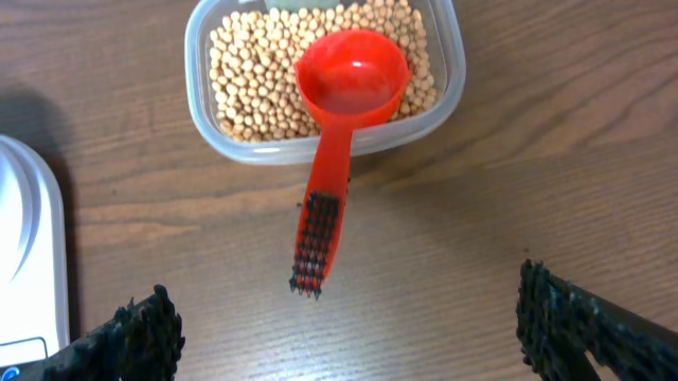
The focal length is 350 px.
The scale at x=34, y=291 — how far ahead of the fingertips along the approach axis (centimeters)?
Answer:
11.2 centimeters
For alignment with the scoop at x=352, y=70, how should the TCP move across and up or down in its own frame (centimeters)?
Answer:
1.0 centimeters right, 4.9 centimeters up
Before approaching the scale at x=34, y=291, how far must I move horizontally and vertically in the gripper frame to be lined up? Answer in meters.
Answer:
0.210 meters left, 0.092 meters down
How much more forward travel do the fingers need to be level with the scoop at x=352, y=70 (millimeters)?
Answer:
158 millimeters
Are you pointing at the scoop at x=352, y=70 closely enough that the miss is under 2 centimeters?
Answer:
no
